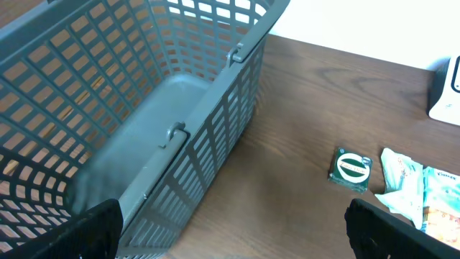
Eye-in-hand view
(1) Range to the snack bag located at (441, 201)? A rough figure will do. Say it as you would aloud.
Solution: thirty-eight centimetres
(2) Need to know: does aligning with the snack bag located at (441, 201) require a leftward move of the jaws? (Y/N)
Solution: N
